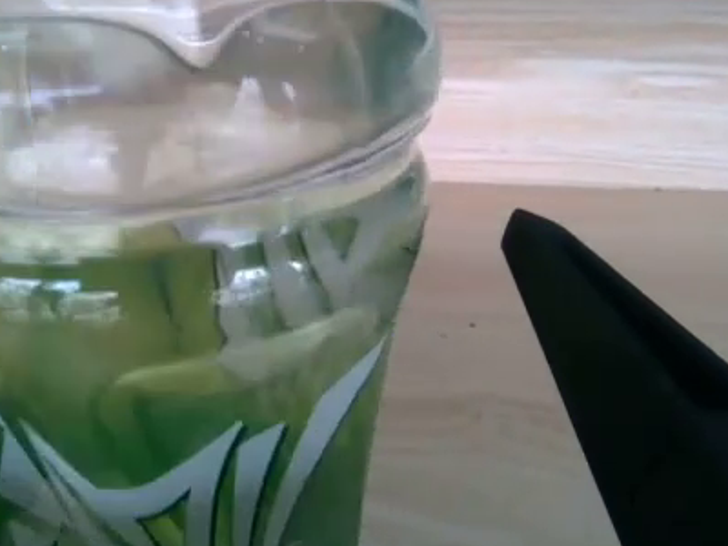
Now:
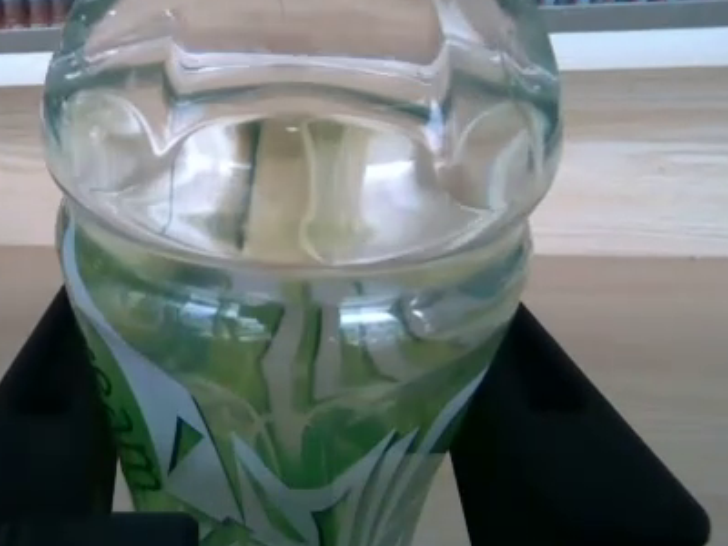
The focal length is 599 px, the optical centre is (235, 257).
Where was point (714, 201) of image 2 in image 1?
[685, 127]
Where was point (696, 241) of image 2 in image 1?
[663, 171]
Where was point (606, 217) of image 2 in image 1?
[574, 143]
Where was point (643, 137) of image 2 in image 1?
[617, 54]
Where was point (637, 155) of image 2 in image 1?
[610, 74]
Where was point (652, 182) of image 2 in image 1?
[623, 106]
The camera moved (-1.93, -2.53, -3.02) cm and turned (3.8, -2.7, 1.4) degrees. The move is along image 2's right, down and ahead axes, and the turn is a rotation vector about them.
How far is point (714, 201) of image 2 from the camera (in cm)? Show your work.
In image 1: (685, 127)
Lens distortion: small
With the camera's turn undone = (685, 127) rotated by (-3.8, 2.7, -1.4) degrees = (722, 153)
Parallax in y = 153 - 201 = -48 px
Pixels from centre = 153 - 257 = -104 px
Depth = (focal length * move down - pixels from centre * move ahead) / parallax = (599 * (-2.53) - (-104) * (-3.02)) / (-48) = (-1515.47 - 314.08) / (-48) = -1829.55 / (-48) = 38.1 cm
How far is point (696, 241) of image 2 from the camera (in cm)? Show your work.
In image 1: (663, 171)
Lens distortion: small
With the camera's turn undone = (663, 171) rotated by (-3.8, 2.7, -1.4) degrees = (702, 198)
Parallax in y = 198 - 241 = -43 px
Pixels from centre = 198 - 257 = -59 px
Depth = (focal length * move down - pixels from centre * move ahead) / parallax = (599 * (-2.53) - (-59) * (-3.02)) / (-43) = (-1515.47 - 178.18) / (-43) = -1693.65 / (-43) = 39.4 cm
